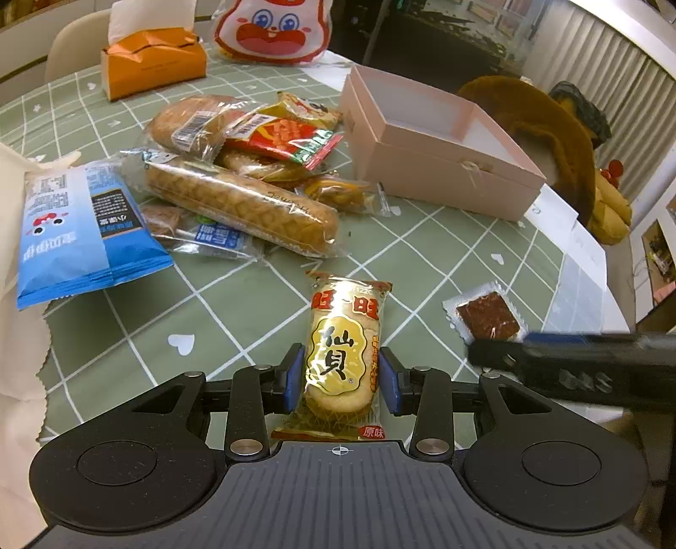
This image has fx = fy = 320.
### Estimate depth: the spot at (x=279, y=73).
That's 43.2 centimeters.

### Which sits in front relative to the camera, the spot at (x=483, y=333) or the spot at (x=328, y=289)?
the spot at (x=328, y=289)

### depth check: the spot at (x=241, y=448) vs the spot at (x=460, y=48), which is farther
It would be the spot at (x=460, y=48).

